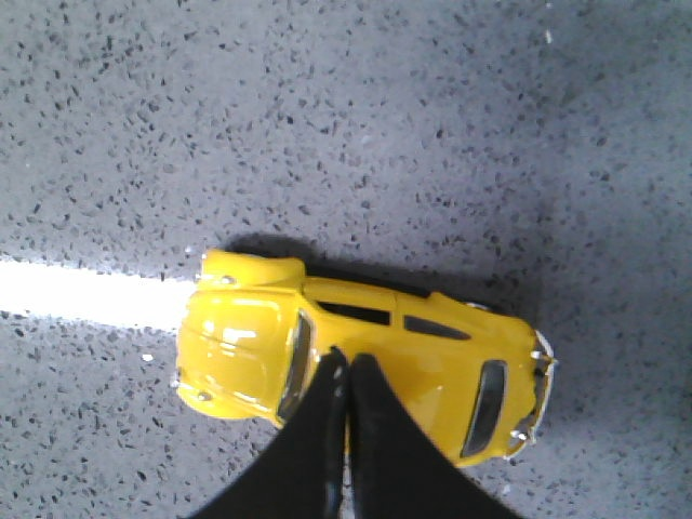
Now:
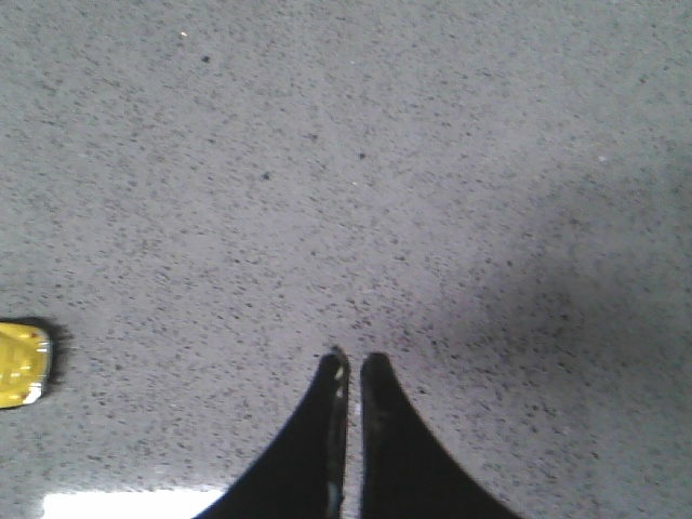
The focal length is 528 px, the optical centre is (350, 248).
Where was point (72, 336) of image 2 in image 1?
out of view
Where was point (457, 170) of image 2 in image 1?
out of view
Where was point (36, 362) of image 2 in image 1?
out of view
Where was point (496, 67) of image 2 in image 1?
out of view
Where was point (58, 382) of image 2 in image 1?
out of view
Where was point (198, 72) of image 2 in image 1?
out of view
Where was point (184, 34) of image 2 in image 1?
out of view
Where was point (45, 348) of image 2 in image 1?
out of view
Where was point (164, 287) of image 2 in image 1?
[148, 145]
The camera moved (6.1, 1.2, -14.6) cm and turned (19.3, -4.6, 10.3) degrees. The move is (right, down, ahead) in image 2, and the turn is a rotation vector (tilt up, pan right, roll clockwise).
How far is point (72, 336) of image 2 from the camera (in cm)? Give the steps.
Same point in image 1: out of view, so can't triangulate
Estimated depth ~ 31.0 cm
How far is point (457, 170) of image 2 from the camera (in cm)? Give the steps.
Same point in image 1: out of view, so can't triangulate
Estimated depth ~ 31.2 cm
